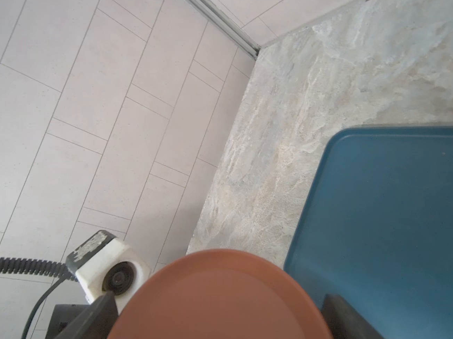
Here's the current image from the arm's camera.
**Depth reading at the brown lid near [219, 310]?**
7.8 cm

